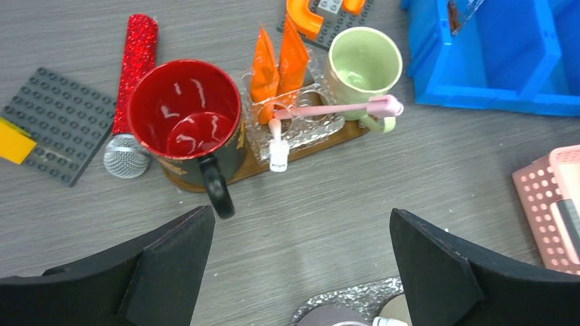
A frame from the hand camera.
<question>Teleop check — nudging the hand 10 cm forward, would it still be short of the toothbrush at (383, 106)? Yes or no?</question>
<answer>Yes.</answer>
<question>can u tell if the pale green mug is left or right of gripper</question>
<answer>Right.</answer>
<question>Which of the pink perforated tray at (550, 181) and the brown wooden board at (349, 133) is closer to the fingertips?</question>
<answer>The brown wooden board.</answer>
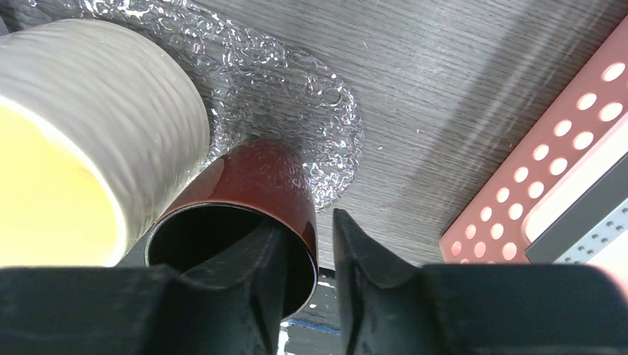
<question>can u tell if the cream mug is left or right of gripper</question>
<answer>Left.</answer>
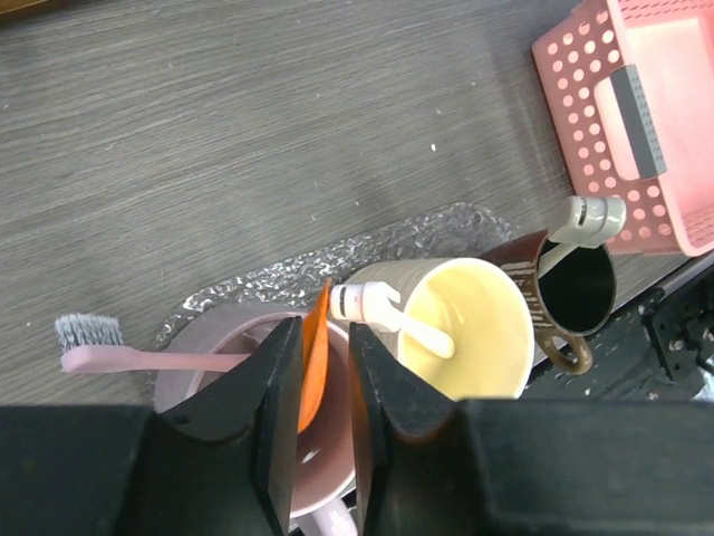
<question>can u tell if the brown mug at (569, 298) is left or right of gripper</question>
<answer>Right.</answer>
